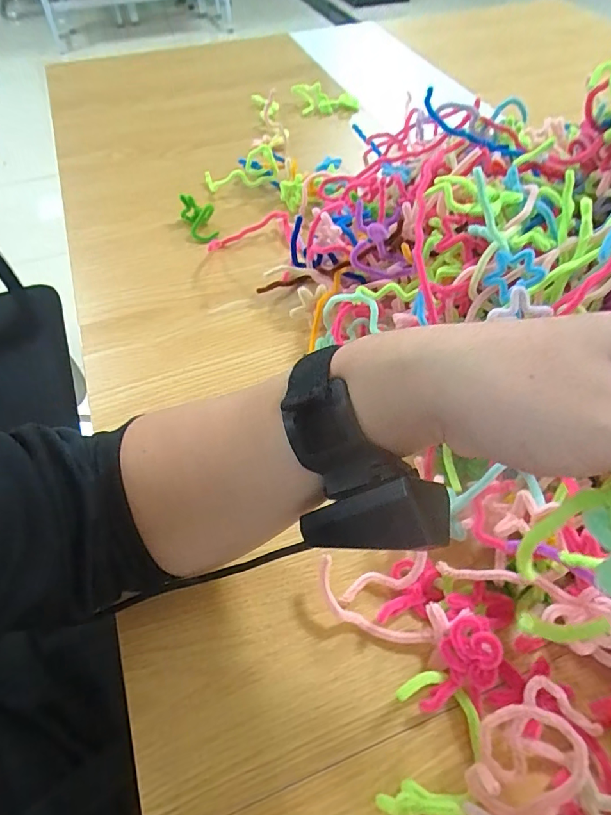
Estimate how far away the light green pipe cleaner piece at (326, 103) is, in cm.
77.8
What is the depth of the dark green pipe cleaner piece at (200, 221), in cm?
59.6
